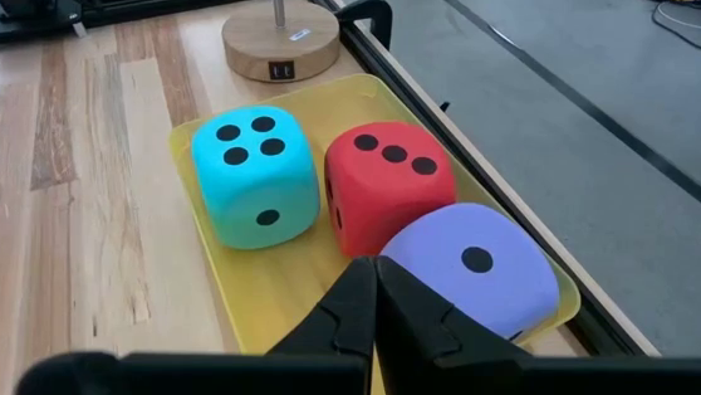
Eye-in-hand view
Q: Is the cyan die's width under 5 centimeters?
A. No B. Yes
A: A
